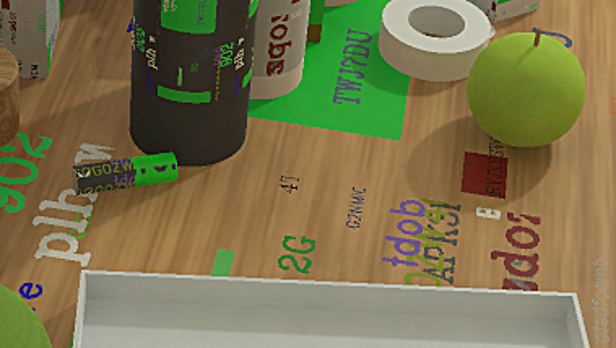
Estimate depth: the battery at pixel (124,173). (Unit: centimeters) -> 75.8
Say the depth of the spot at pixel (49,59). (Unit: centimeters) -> 83.4
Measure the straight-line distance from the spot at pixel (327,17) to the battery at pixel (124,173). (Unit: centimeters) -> 19.6
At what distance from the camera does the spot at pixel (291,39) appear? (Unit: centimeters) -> 81.7
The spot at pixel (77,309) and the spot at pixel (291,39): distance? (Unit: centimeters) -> 21.3
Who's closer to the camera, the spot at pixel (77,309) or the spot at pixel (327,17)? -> spot at pixel (77,309)
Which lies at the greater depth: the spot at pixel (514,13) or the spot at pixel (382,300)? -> spot at pixel (514,13)
